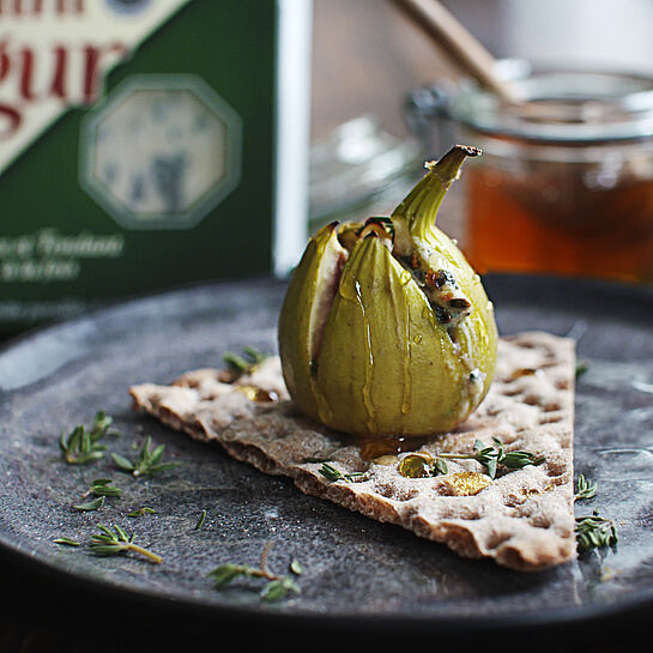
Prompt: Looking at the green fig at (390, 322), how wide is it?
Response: roughly 1.8 inches

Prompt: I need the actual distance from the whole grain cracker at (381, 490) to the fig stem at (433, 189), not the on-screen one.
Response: roughly 2.5 inches

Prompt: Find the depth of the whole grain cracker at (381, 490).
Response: roughly 12.0 inches

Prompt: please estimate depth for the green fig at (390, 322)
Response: roughly 12.5 inches

